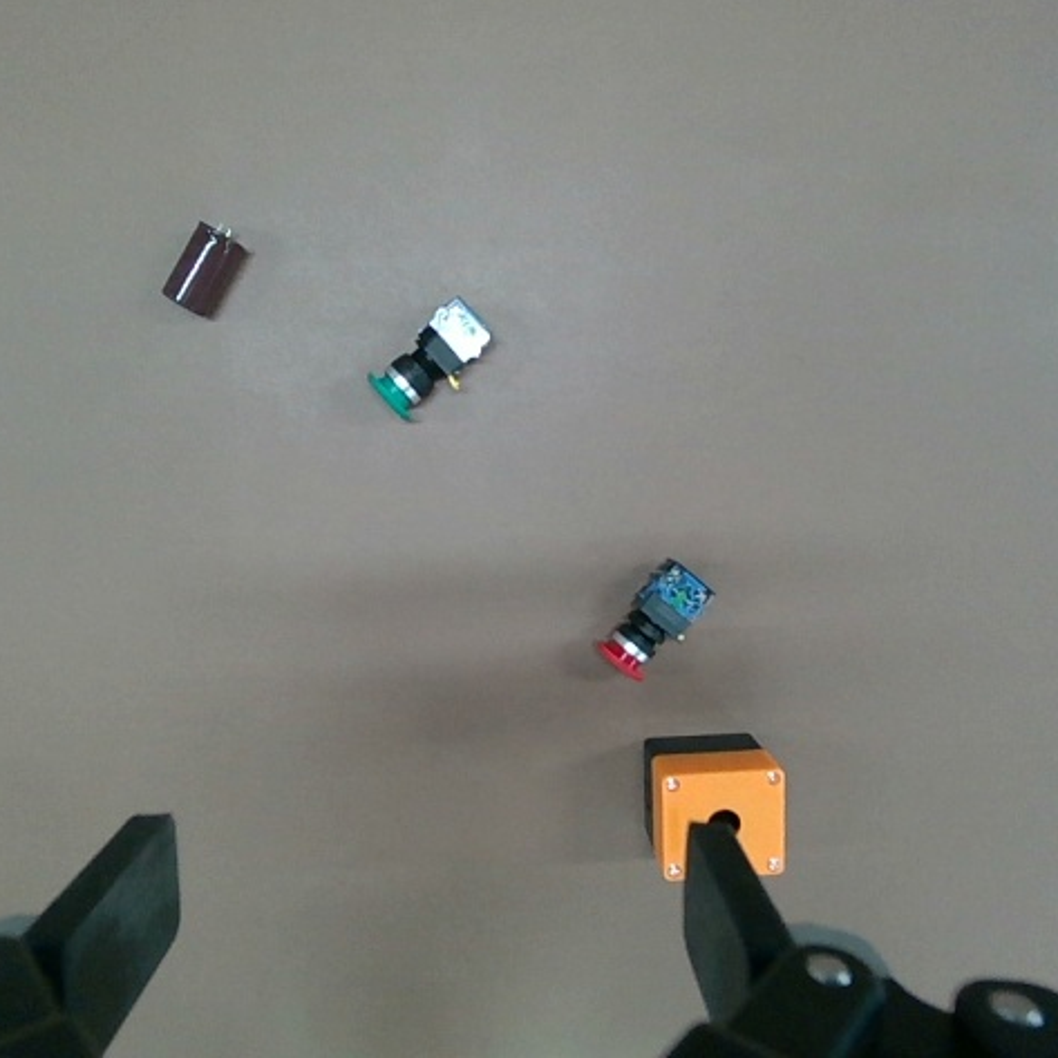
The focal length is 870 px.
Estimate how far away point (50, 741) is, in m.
0.593
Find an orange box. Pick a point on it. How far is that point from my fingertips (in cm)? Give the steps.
Where the fingertips would meet: pixel (438, 839), depth ~ 16.4 cm
Orange box: pixel (710, 777), depth ~ 54.2 cm
Ahead = object depth - fingertip depth = 54.2 - 16.4 = 37.8 cm
Right of the fingertips ~ 14.6 cm
Down from the fingertips ~ 9.9 cm
Total distance = sqrt(ahead**2 + right**2 + down**2) = sqrt(37.8**2 + 14.6**2 + 9.9**2) = 41.7 cm
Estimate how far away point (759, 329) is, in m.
0.563
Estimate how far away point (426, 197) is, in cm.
54.8
